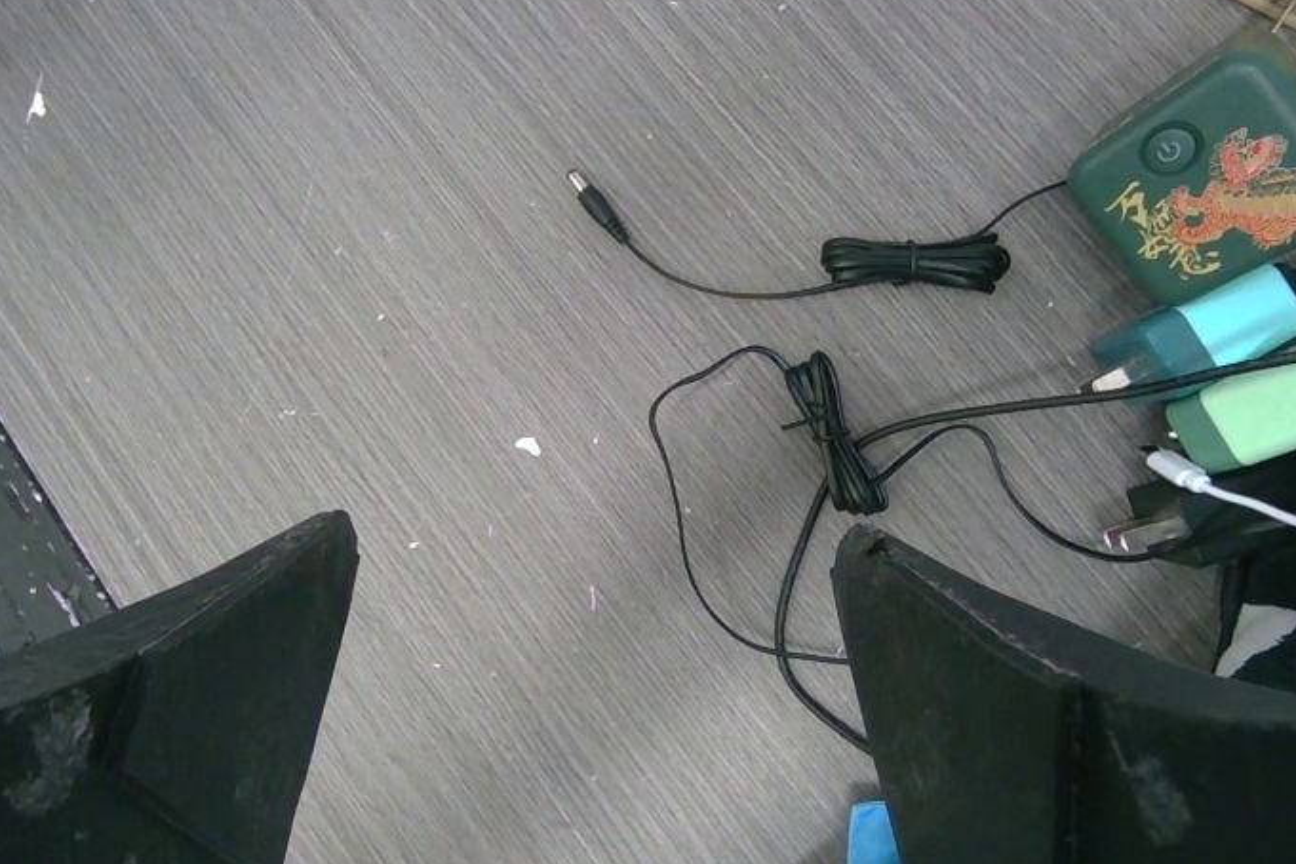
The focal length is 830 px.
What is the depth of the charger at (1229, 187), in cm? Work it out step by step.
Real span ~ 5.9 cm
Edges: (1161, 91), (1281, 260)
Span in the image = sqrt((1281 - 1161)**2 + (260 - 91)**2) = 207 px
Distance from the camera = focal length * real span / span in the image = 830 * 5.9 / 207 = 23.7 cm
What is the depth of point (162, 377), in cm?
35.7
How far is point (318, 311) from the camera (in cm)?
34.6
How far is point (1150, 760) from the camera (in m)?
0.064
